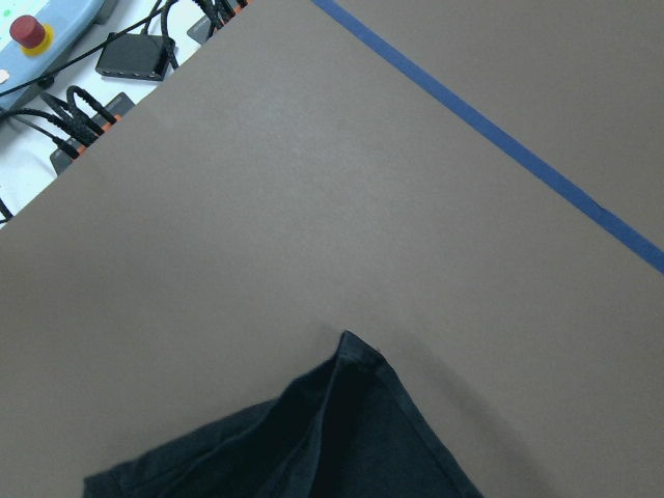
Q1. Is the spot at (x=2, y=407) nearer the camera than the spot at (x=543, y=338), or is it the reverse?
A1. spot at (x=543, y=338)

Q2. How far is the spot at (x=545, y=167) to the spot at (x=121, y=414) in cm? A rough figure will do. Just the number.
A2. 28

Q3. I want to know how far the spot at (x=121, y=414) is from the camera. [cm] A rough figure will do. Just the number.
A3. 27

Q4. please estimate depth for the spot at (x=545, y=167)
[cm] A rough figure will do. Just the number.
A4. 28

